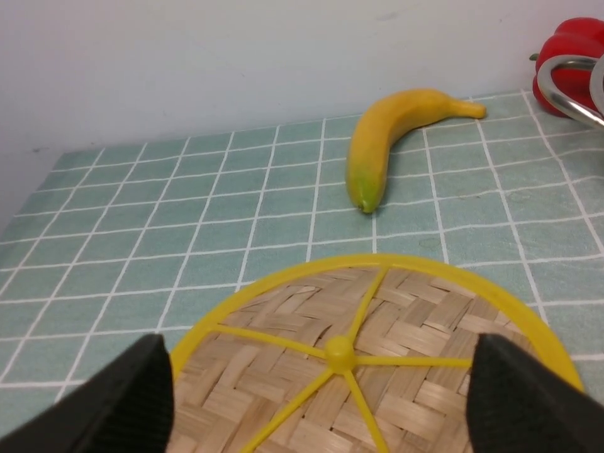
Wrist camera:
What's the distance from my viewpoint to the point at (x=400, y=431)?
9.5 in.
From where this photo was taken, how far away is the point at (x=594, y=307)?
11.9 in.
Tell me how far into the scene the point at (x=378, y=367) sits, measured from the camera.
10.6 in.
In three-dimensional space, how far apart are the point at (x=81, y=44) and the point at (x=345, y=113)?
9.6 in.
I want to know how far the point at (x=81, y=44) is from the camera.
20.0 in.
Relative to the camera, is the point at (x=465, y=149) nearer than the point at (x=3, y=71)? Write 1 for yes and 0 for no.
1
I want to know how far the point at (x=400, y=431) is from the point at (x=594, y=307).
5.4 in.
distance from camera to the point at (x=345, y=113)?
21.1 in.
